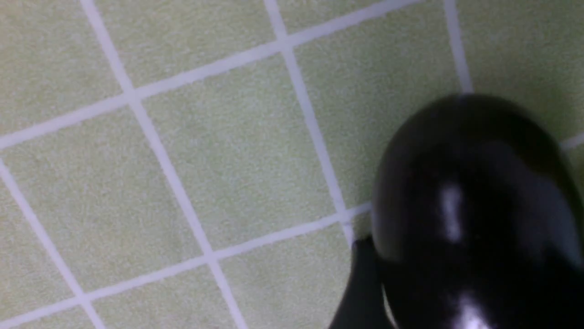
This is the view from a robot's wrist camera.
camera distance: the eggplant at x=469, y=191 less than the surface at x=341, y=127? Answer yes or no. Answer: Yes
